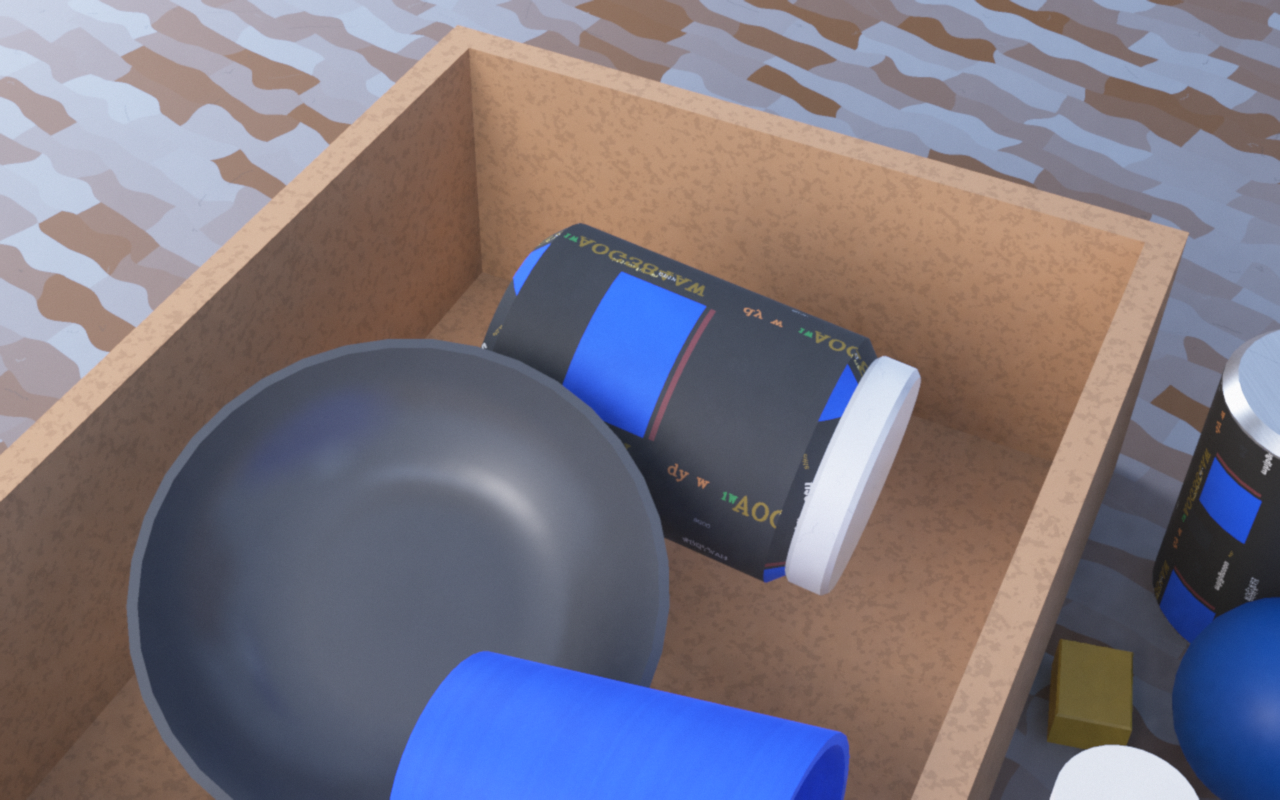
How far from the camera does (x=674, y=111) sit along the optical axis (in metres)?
0.647

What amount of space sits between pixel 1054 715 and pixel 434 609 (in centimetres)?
21.9

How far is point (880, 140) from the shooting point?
0.839 metres

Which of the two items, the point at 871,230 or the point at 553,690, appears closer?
the point at 553,690

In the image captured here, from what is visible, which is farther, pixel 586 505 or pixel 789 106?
pixel 789 106

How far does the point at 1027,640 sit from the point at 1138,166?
43.0 centimetres

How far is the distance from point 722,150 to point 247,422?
235 millimetres

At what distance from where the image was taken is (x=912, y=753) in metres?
0.574

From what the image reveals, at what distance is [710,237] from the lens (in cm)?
68.0

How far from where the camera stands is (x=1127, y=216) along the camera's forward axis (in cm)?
60.2

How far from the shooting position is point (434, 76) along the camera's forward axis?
2.158 ft

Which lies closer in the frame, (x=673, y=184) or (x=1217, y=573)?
(x=1217, y=573)

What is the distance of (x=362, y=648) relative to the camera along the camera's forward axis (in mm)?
502

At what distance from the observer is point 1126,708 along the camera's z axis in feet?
1.877

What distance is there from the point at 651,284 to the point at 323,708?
165mm

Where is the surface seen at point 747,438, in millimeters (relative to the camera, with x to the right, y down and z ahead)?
(33, 12, 507)

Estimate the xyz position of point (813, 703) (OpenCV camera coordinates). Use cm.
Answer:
(6.1, 10.7, 58.8)
